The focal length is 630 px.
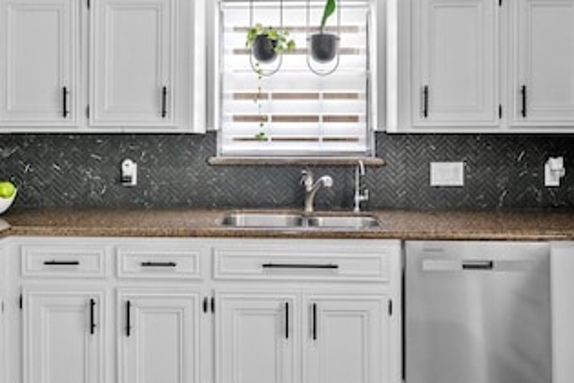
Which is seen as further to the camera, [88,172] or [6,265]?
[88,172]

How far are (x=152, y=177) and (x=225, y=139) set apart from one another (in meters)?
0.44

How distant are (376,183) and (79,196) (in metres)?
1.60

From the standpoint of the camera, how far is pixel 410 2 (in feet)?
9.81

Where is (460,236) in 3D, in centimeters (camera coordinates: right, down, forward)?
(72, 18, 266)

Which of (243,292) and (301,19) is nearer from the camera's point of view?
(243,292)

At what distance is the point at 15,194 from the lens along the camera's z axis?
321 cm

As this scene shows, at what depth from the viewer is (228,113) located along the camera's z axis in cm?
337

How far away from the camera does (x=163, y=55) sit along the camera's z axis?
3042 millimetres

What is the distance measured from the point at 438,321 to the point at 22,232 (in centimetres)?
183

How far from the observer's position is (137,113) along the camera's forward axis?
3074 mm

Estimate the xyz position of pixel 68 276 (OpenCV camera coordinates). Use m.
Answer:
(-0.96, 0.37, 2.75)

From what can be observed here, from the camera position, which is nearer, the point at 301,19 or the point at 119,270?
the point at 119,270

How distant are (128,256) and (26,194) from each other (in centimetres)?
100

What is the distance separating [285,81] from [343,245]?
1.08m

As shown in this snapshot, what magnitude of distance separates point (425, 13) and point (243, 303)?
1613 mm

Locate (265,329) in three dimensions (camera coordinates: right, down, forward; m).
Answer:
(-0.10, 0.59, 2.75)

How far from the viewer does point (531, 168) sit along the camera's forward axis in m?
3.31

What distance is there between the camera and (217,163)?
330 cm

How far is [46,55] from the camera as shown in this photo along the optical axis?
306 cm

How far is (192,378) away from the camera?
9.11 feet
